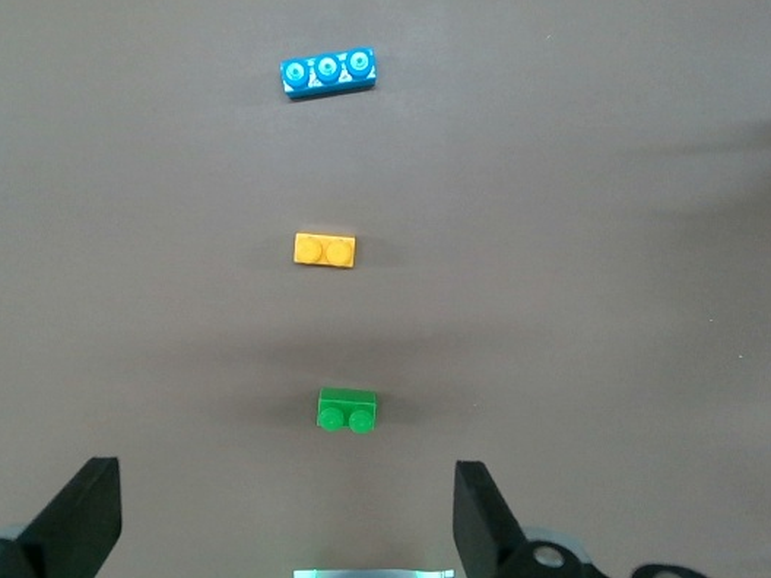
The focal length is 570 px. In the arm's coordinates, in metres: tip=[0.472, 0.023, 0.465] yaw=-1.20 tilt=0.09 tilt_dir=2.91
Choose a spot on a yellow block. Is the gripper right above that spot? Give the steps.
Yellow block: pixel (332, 251)
Spot straight below the gripper: (338, 249)
Error right in the picture ≈ -0.006 m
Error up in the picture ≈ -0.002 m
Picture right, in the arm's axes = (cos(yaw), sin(yaw)) = (cos(-1.20), sin(-1.20)) = (0.362, -0.932)
Picture up, in the arm's axes = (-sin(yaw), cos(yaw)) = (0.932, 0.362)
Move = error right × picture right + error up × picture up = -0.006 × (0.362, -0.932) + (-0.002) × (0.932, 0.362) = (-0.004, 0.005) m
Target = tip + move = (0.472, 0.023) + (-0.004, 0.005) = (0.468, 0.028) m
Length of the move = √((-0.004)² + 0.005²) = 0.006 m
Lined up (within 0.02 m)? 0.006 < 0.02, so yes
